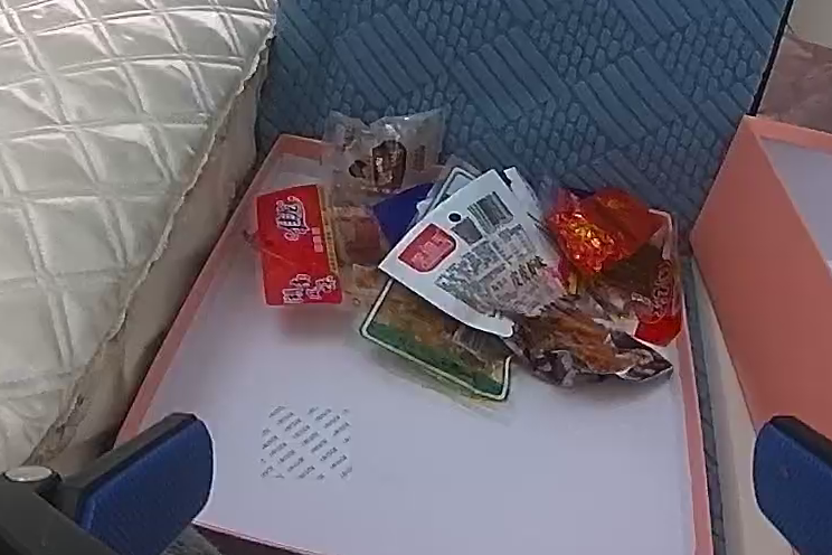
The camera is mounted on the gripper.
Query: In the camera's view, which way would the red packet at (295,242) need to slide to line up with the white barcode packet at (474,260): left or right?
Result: right
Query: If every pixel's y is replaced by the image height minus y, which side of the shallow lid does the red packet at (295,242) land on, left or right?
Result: left
